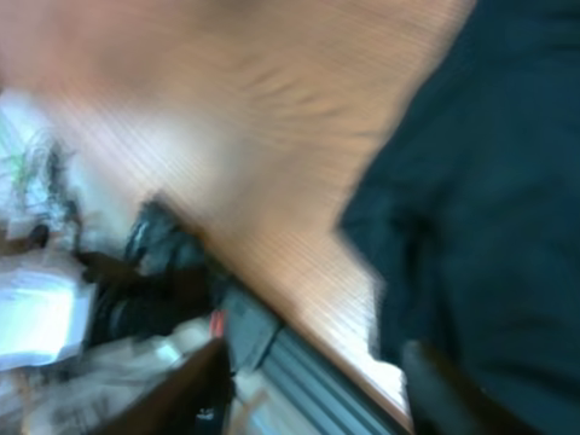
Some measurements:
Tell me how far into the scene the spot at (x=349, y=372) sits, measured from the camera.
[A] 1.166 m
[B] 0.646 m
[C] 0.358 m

C

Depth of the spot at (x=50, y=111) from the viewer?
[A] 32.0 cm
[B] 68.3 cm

B

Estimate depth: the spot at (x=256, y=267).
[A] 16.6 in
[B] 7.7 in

A

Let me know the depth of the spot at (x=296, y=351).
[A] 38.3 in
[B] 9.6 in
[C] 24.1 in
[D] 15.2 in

D

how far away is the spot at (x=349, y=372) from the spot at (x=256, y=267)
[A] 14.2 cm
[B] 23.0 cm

A

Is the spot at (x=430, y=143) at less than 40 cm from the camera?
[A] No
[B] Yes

B

